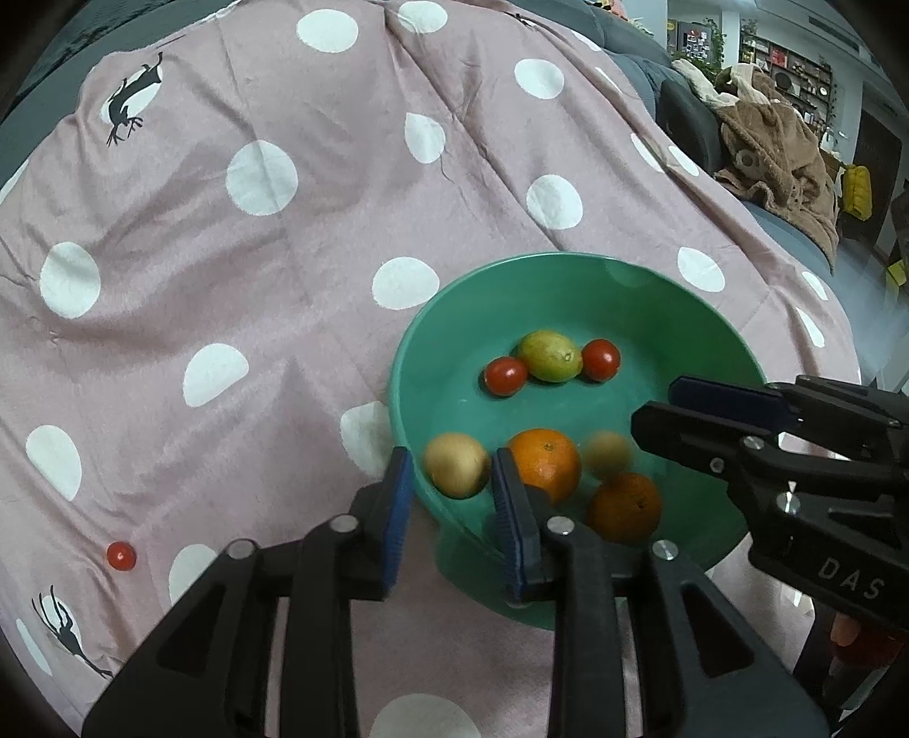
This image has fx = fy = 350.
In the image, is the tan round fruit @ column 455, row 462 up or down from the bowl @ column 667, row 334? down
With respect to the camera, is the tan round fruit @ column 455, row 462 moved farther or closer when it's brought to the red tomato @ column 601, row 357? farther
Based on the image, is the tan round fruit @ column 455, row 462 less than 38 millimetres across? yes
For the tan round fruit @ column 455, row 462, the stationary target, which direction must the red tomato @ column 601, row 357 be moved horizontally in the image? left
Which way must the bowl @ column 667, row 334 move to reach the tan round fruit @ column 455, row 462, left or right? left
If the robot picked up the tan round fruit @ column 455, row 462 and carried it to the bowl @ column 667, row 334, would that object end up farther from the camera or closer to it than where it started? farther
